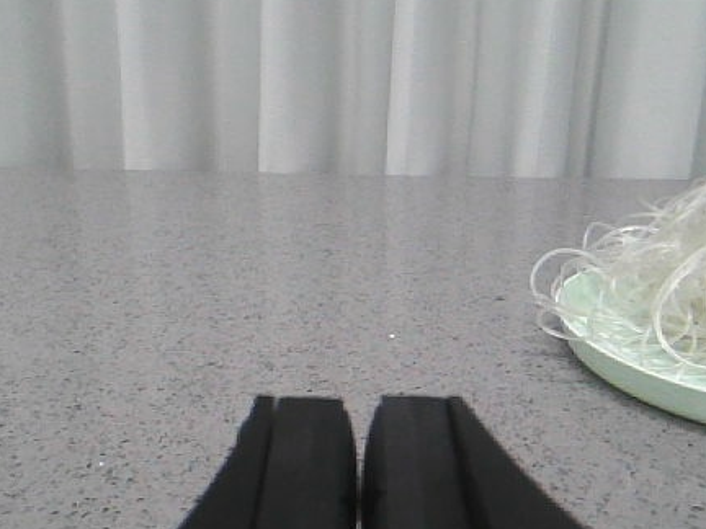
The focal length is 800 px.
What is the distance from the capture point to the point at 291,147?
801 mm

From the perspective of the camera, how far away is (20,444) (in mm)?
317

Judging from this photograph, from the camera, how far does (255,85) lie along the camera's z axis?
2.584ft

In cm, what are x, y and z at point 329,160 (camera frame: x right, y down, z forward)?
(-2.4, -10.6, 81.7)

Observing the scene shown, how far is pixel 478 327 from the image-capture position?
0.43 m

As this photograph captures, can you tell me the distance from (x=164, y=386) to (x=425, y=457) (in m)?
0.28

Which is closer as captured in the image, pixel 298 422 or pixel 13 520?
pixel 298 422

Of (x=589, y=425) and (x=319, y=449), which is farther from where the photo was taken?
(x=589, y=425)

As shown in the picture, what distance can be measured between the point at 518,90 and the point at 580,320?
1.429 ft

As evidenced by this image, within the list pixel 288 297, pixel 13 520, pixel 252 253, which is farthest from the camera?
pixel 252 253

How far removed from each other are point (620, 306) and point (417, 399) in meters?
0.33

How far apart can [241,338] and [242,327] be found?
0.01 m

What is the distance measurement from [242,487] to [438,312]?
14.51 inches

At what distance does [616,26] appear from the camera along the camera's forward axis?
0.78 metres

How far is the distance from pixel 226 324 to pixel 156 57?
0.43 metres

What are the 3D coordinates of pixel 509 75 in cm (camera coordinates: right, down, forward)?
(15.4, -18.6, 78.8)

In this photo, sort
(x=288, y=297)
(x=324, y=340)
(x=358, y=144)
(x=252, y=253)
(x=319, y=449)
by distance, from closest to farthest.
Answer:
(x=319, y=449), (x=324, y=340), (x=288, y=297), (x=252, y=253), (x=358, y=144)

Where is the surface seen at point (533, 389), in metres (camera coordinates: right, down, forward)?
(0.083, 0.057, 0.366)

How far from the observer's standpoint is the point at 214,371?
0.38 m

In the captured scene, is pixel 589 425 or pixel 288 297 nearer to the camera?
pixel 589 425

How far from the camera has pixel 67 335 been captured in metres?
0.42

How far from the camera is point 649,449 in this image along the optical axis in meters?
0.32

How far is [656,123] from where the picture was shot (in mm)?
793
